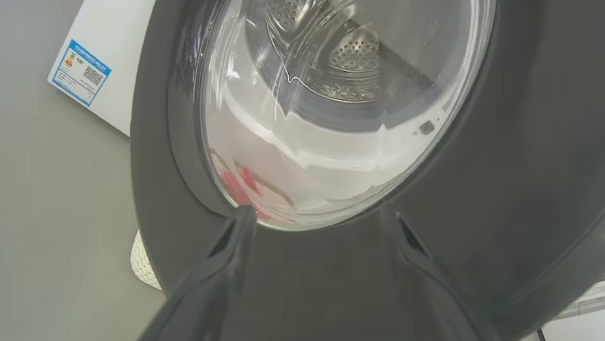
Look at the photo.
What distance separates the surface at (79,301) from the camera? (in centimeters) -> Around 46.8 centimeters
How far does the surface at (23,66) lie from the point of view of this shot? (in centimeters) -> Around 54.1 centimeters
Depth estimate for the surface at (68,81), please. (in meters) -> Around 0.543 meters
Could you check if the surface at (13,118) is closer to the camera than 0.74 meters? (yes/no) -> Yes
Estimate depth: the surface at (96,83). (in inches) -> Around 21.2 inches
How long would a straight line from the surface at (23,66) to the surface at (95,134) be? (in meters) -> Around 0.158 meters
